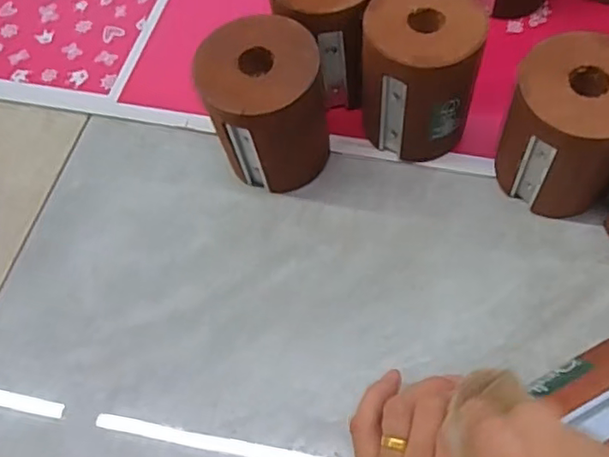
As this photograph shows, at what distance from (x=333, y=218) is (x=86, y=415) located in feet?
0.682

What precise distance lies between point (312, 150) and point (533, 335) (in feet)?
0.625

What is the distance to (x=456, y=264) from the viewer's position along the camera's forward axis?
0.403m

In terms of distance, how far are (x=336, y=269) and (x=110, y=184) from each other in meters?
0.190

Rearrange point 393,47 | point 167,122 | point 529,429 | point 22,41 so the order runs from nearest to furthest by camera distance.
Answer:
1. point 529,429
2. point 393,47
3. point 167,122
4. point 22,41

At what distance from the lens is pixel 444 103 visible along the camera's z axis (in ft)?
1.282

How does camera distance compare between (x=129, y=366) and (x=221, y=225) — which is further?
(x=221, y=225)

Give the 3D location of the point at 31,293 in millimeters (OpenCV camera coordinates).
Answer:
(-192, 46, 425)

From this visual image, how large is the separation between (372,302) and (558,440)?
17.9 cm

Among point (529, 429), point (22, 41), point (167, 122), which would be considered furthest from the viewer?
point (22, 41)

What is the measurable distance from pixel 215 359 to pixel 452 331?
154 mm

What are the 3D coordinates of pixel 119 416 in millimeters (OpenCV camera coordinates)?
(-115, 117, 376)

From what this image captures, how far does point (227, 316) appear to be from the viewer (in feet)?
1.310

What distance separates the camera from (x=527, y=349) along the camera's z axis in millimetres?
369

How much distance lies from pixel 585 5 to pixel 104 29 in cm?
43.3

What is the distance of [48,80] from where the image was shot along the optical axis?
519 millimetres

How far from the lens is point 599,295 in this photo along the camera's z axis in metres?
0.384

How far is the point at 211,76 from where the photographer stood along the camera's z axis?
0.364 m

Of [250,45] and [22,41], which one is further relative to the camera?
[22,41]

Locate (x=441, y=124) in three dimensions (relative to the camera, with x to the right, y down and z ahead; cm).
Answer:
(9.5, -7.2, 40.6)

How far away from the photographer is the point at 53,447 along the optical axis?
369 mm

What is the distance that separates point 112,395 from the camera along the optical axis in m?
0.383

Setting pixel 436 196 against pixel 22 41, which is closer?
pixel 436 196
